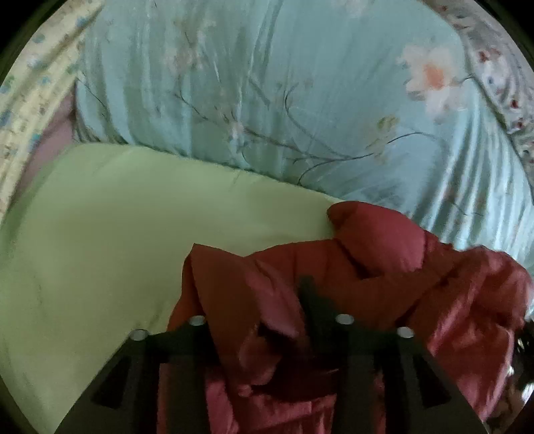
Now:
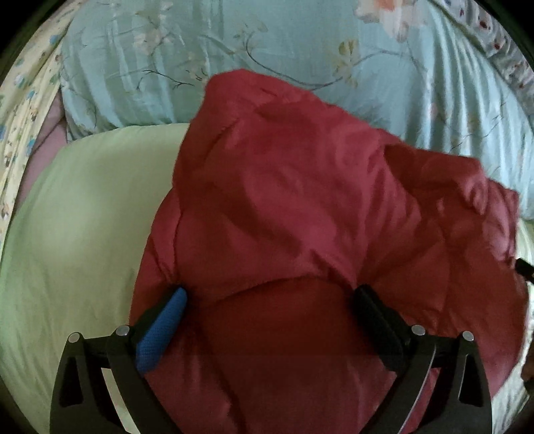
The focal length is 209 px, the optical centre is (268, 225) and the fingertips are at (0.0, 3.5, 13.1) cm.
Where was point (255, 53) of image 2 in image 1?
[294, 109]
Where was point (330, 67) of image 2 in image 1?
[365, 141]
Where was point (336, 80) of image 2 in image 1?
[366, 155]
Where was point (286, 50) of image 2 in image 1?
[326, 114]
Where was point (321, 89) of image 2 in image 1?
[349, 161]
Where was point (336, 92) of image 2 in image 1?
[362, 166]
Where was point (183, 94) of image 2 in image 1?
[205, 130]
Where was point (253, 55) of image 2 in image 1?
[290, 111]
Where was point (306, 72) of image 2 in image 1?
[340, 142]
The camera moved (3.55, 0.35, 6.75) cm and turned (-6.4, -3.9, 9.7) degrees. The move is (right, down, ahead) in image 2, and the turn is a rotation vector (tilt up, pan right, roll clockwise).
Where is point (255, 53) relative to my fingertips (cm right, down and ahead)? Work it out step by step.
Same point in image 1: (294, 109)
Lens distortion: too large to triangulate
Depth by eye ~ 18.8 cm
Right of the camera ~ -1.6 cm
Down from the camera ~ -20.8 cm
From the fingertips = (right, down, depth) - fingertips = (-1.6, -20.8, 18.8) - (0.0, 3.5, 13.1) = (-1.6, -24.3, 5.7) cm
Between the fingers? no
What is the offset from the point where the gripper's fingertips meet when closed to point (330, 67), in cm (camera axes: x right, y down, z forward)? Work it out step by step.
Same point in image 1: (365, 141)
Lens distortion: too large to triangulate
Depth by eye ~ 20.2 cm
Right of the camera ~ 7.9 cm
Down from the camera ~ -20.2 cm
From the fingertips = (right, down, depth) - fingertips = (7.9, -20.2, 20.2) - (0.0, 3.5, 13.1) = (7.9, -23.7, 7.1) cm
Between the fingers? no
